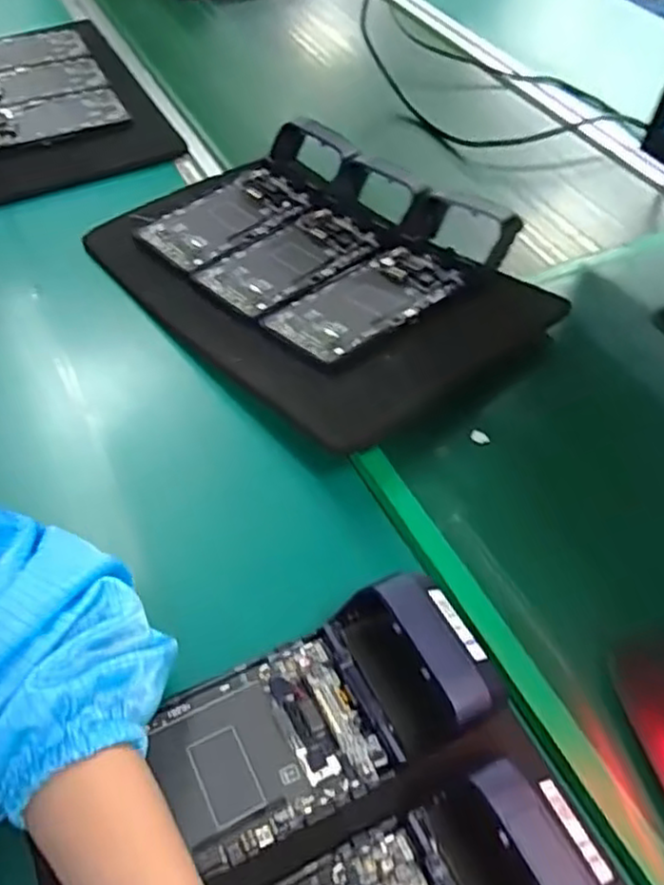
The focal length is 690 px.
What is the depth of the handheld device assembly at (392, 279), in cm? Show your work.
Opposite edges: (312, 359), (511, 213)
Real size: about 19.1 cm
Size in pixels = sqrt((511 - 312)^2 + (359 - 213)^2) = 247 px
Distance from the camera = focal length * real size / size in pixels = 690 * 19.1 / 247 = 53.4 cm
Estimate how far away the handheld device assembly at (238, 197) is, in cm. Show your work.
Opposite edges: (163, 259), (339, 136)
Real size: about 19.6 cm
Size in pixels = sqrt((339 - 163)^2 + (259 - 136)^2) = 215 px
Distance from the camera = focal length * real size / size in pixels = 690 * 19.6 / 215 = 62.9 cm
